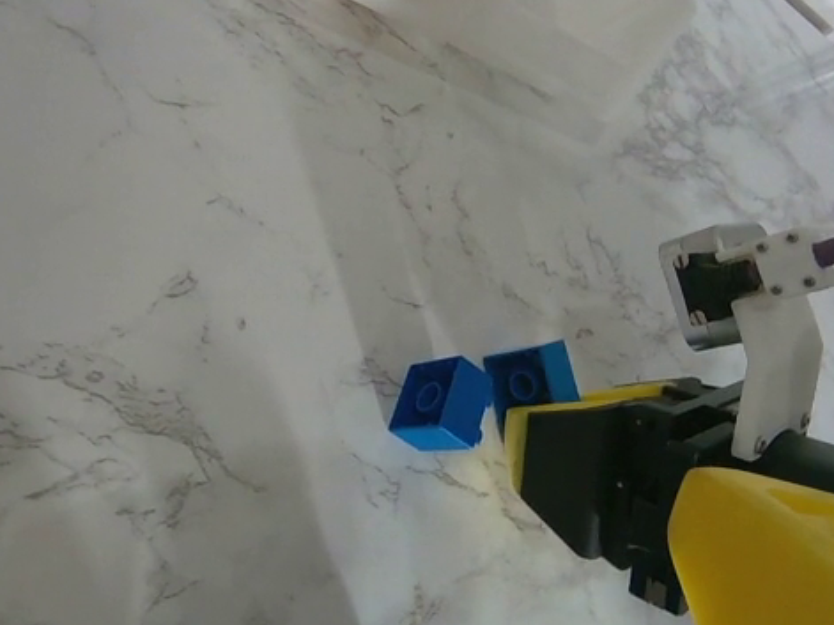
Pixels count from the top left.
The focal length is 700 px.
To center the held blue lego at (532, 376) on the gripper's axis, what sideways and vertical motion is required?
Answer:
right by 3.4 in, down by 4.1 in
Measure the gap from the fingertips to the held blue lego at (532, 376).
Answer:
8.4 in
